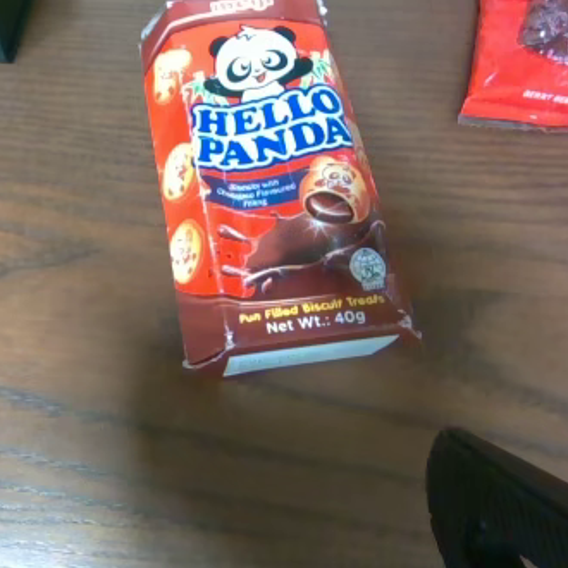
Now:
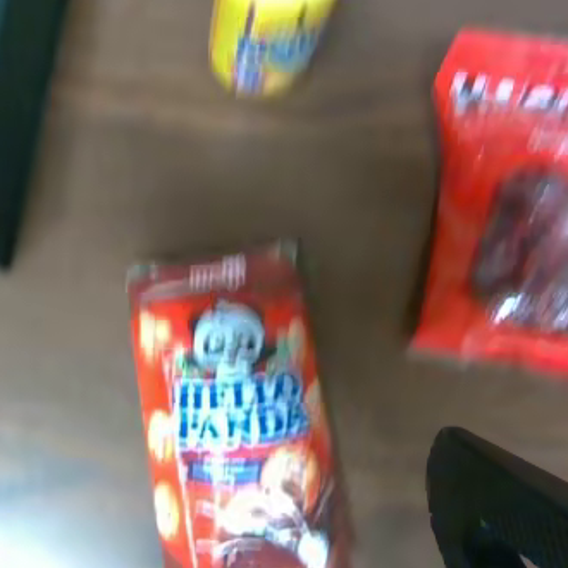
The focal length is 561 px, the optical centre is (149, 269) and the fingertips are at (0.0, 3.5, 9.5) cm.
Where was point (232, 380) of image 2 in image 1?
[260, 103]
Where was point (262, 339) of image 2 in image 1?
[294, 60]
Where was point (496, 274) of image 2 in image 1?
[554, 26]
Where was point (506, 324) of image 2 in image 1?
out of view
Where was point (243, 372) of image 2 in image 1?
[273, 93]
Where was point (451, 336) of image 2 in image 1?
[508, 94]
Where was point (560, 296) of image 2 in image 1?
out of view
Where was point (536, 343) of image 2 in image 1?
out of view
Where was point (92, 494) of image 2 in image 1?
[95, 274]
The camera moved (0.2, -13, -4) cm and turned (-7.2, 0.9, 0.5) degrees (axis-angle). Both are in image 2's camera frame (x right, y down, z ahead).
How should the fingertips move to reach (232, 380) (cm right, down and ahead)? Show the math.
Match in image 1: (260, 103)
Lens distortion: small
With the camera's turn undone = (260, 103) rotated by (7.2, -0.9, -0.5) degrees = (254, 23)
Shift in y = 23 - 380 = -357 px
Pixels from centre = 23 - 269 = -246 px
Depth = (focal length · move down - pixels from centre · move ahead) / shift = (561 · (-13) - (-246) · (-4)) / (-357) = (-7293 - 984) / (-357) = -8277 / (-357) = 23.2 cm
Right of the camera = (x - centre x) · depth / focal length = (232 - 149) · 23.2 / 561 = 3.4 cm
Down from the camera = (y - centre y) · depth / focal length = (380 - 269) · 23.2 / 561 = 4.6 cm
From the fingertips = (right, down, depth) - fingertips = (3.4, 4.6, 23.2) - (0.0, 3.5, 9.5) = (3.4, 1.1, 13.7) cm
Between the fingers? no
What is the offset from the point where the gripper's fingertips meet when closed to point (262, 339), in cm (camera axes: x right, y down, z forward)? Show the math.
Match in image 1: (294, 60)
Lens distortion: small
With the camera's turn undone = (294, 60) rotated by (7.2, -0.9, -0.5) degrees = (290, -25)
Shift in y = -25 - 339 = -364 px
Pixels from centre = -25 - 269 = -294 px
Depth = (focal length · move down - pixels from centre · move ahead) / shift = (561 · (-13) - (-294) · (-4)) / (-364) = (-7293 - 1176) / (-364) = -8469 / (-364) = 23.3 cm
Right of the camera = (x - centre x) · depth / focal length = (262 - 149) · 23.3 / 561 = 4.7 cm
Down from the camera = (y - centre y) · depth / focal length = (339 - 269) · 23.3 / 561 = 2.9 cm
From the fingertips = (right, down, depth) - fingertips = (4.7, 2.9, 23.3) - (0.0, 3.5, 9.5) = (4.7, -0.6, 13.8) cm
Between the fingers? no
